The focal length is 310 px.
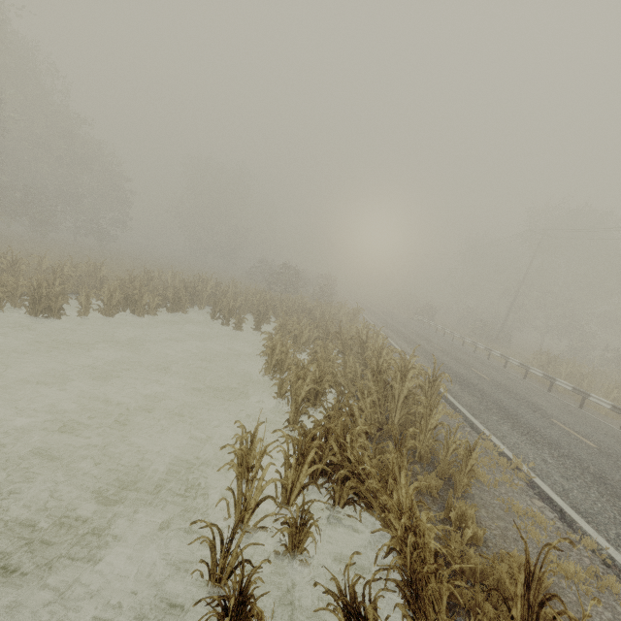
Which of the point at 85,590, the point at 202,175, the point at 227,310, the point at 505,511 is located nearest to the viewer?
the point at 85,590

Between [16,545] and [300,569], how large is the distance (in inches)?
152

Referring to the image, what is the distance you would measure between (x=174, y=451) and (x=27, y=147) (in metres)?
33.9

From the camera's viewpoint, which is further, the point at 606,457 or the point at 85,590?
the point at 606,457

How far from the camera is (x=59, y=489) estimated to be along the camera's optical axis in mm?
5070

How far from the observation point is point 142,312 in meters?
14.0

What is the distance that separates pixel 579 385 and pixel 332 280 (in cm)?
2930

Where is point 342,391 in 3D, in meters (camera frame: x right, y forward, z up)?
(1.03, 10.16, -2.65)

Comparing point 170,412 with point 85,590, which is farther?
point 170,412

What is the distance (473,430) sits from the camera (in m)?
9.23

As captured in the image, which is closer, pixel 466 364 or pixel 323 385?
pixel 323 385

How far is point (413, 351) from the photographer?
986cm

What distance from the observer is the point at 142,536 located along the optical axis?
4617 mm

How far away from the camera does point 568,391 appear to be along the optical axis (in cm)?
1748

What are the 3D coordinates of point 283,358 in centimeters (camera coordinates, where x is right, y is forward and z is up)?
(-88, 1029, -159)

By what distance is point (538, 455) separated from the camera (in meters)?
8.10

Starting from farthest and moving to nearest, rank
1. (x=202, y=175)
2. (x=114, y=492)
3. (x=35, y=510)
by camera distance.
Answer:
(x=202, y=175) → (x=114, y=492) → (x=35, y=510)

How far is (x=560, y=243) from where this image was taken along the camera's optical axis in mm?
34781
